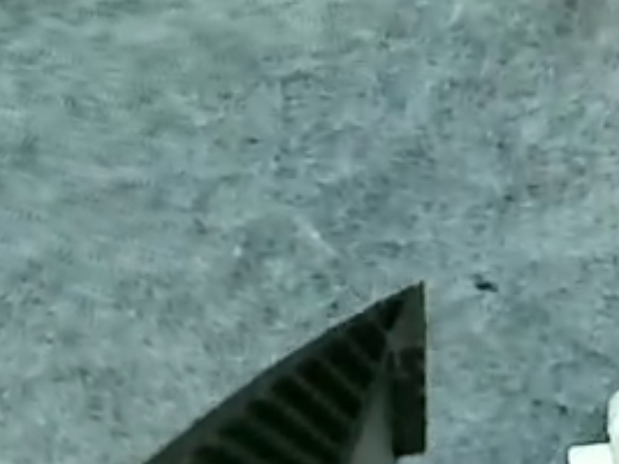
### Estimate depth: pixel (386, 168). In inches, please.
6.9

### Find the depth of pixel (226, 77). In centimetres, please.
17.9

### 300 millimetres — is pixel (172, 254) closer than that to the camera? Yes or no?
yes

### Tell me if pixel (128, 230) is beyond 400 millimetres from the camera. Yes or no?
no

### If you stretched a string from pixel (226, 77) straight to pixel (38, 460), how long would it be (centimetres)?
7.2

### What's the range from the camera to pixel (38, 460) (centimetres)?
19.0

